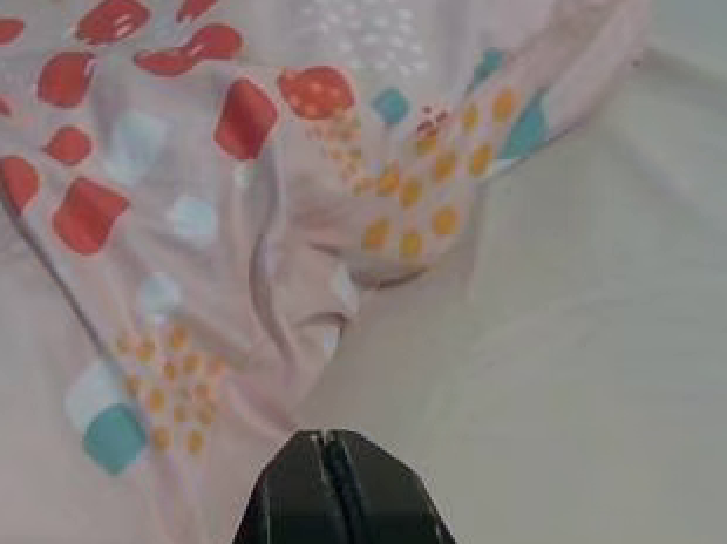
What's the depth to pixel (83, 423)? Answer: 12.7 inches
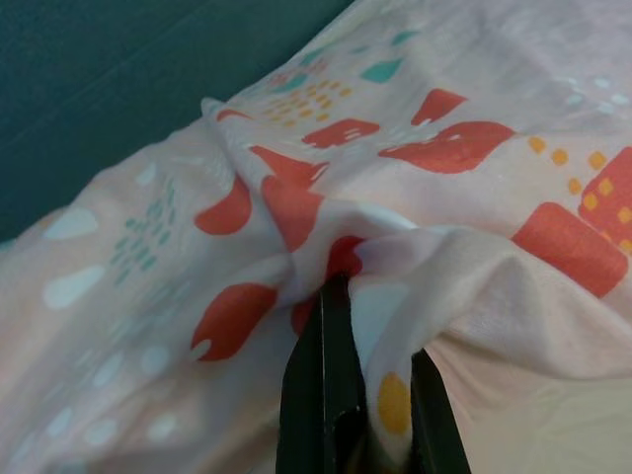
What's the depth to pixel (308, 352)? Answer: 3.0 inches
